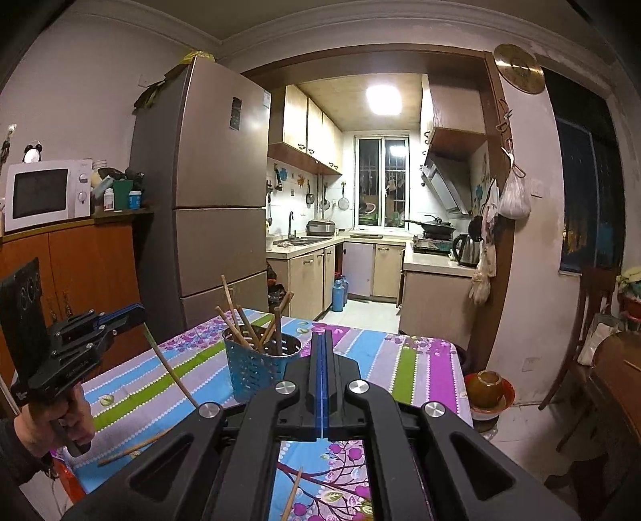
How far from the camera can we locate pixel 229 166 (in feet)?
3.249

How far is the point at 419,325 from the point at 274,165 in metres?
2.054

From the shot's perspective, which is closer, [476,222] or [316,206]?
[476,222]

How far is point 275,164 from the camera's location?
2.411 meters

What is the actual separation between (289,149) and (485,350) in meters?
2.144

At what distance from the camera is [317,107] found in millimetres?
2313

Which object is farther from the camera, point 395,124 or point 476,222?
point 395,124

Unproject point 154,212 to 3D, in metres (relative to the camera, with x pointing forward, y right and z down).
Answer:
(0.879, -0.719, -0.265)

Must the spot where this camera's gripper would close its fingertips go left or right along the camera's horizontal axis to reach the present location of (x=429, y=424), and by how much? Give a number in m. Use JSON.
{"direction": "right", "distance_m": 0.032}

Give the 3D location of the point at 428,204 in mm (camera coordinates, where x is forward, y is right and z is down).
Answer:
(3007, 1468, -925)

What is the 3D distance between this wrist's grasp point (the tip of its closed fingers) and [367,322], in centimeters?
247.2

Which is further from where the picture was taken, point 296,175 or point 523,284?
point 296,175

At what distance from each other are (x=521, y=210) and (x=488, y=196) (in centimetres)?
24.6

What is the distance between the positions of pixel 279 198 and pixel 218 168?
167.8 centimetres

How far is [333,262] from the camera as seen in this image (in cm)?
274.5

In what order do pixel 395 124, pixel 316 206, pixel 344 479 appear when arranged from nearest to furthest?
1. pixel 344 479
2. pixel 395 124
3. pixel 316 206

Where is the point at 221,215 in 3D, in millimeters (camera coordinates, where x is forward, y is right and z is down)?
(1004, -428, -250)

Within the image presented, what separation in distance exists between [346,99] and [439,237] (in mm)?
1718

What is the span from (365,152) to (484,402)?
3.348 metres

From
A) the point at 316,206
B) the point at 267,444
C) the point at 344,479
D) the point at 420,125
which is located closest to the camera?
the point at 267,444

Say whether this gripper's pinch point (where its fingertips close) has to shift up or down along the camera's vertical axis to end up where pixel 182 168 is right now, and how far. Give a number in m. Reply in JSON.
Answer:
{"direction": "up", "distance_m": 0.436}

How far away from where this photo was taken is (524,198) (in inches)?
33.55

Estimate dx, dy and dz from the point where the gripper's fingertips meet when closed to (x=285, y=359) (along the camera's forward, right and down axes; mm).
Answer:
(222, -52, 93)

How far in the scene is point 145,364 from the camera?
1.551 ft

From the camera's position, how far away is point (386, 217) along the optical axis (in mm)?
3398

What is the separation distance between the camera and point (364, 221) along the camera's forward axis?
11.498 feet

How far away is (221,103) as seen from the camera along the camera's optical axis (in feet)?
2.776
